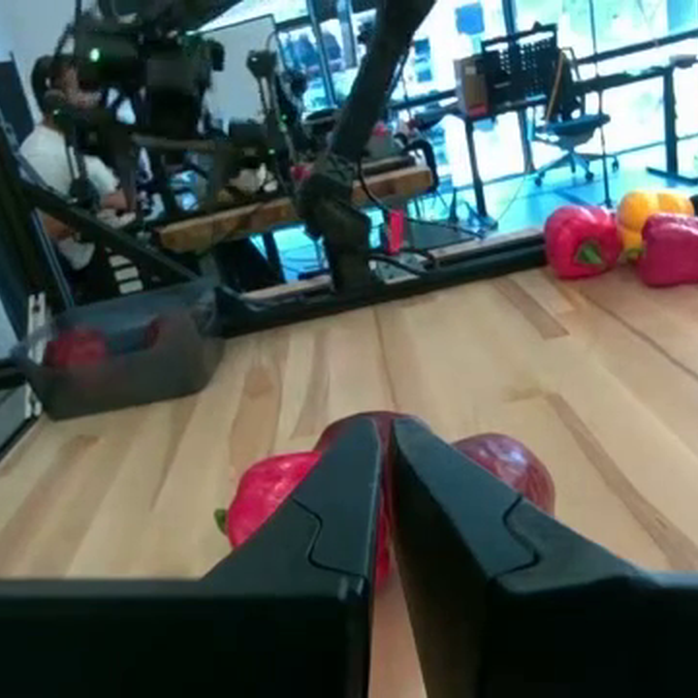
Prompt: If you cut the photo in half but wanted to keep the dark basket at (154,328), which half would you throw away, left or right?
A: right B: left
Response: A

Prompt: If held right in front of the wrist camera, which would block more of the view, the red pepper at (683,239) or the dark basket at (154,328)?
A: the red pepper B: the dark basket
Response: B

Prompt: If the photo were rotated 360 degrees, which side would the dark basket at (154,328) end up on, right or left?
A: right B: left
Response: B

